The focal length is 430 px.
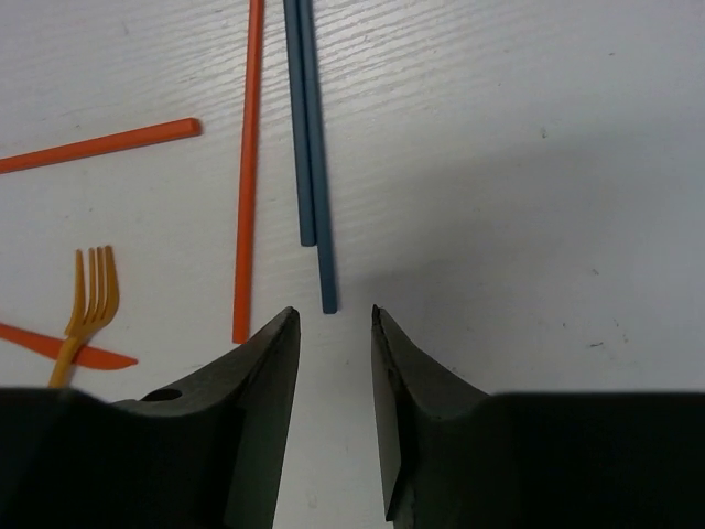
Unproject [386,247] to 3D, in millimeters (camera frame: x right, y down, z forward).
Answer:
(15, -11, 197)

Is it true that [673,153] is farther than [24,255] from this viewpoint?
No

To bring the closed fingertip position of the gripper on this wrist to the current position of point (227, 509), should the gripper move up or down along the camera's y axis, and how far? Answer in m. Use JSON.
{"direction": "down", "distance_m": 0.025}

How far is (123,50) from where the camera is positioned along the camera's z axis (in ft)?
0.591

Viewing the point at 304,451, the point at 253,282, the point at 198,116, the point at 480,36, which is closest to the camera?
the point at 480,36

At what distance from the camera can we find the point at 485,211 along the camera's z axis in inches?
7.37

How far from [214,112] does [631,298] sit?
0.203 meters

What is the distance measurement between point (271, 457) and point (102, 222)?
161mm

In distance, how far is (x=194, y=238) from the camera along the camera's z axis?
205mm

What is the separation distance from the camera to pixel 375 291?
0.672ft

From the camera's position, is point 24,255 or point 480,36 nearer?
point 480,36

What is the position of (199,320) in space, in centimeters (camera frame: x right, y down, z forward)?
(-7.8, 2.5, 21.9)

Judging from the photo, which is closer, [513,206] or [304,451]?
[513,206]

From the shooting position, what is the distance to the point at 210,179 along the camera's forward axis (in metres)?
0.195

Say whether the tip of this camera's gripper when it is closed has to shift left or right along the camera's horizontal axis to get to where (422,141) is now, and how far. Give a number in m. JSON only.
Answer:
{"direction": "right", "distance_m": 0.035}

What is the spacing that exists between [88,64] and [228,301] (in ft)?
0.394

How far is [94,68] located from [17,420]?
0.654 feet

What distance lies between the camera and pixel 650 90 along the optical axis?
0.544 feet

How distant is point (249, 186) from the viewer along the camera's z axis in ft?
0.629

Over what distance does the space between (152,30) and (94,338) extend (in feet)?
0.513

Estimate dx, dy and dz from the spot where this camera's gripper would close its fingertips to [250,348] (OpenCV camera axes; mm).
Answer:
(-18, 2, -46)

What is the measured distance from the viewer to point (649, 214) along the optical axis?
181 mm

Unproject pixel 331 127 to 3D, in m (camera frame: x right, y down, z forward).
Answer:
(-0.009, -0.061, 0.182)

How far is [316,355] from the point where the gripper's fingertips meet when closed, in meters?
0.076

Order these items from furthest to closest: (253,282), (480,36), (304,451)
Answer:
(304,451) → (253,282) → (480,36)

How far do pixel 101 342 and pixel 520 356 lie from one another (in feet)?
0.713

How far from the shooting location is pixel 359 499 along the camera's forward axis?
0.249 metres
